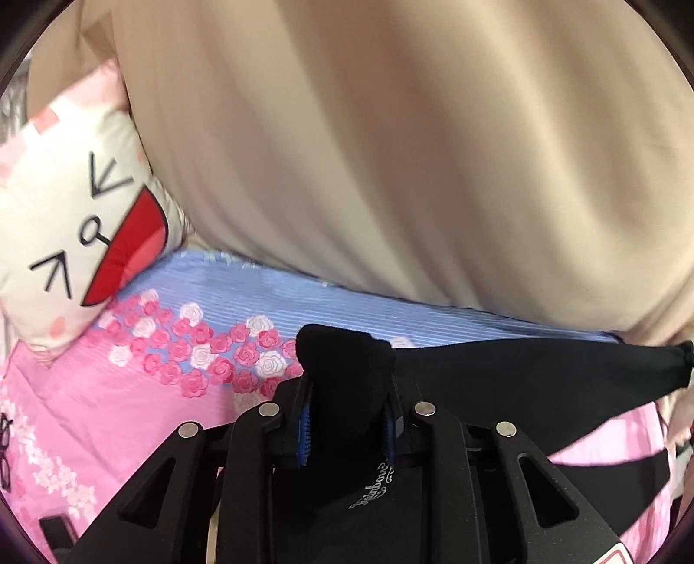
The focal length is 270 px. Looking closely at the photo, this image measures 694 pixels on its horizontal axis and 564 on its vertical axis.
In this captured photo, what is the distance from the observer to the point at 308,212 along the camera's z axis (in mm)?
325

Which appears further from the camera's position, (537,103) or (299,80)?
(299,80)

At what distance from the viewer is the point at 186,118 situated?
0.242m

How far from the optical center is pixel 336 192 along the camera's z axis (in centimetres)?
29.7

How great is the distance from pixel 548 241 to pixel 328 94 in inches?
10.88

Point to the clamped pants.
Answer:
[521,373]

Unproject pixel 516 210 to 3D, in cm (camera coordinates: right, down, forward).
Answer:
(16.8, -7.9, 22.1)

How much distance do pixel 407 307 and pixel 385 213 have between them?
18.3 cm

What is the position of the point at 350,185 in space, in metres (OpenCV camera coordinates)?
(0.003, -0.118, 0.287)

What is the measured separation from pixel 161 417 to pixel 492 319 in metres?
0.534

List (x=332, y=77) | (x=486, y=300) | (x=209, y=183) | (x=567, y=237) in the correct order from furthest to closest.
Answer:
(x=486, y=300) → (x=209, y=183) → (x=567, y=237) → (x=332, y=77)

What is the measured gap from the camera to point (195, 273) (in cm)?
40.2

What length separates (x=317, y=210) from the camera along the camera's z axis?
0.319m

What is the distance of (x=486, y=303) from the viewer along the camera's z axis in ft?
1.305

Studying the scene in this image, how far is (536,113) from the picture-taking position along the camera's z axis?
15.1 cm

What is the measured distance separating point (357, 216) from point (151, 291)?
349 mm

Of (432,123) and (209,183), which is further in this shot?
(209,183)

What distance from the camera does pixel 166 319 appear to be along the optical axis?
1.076 feet
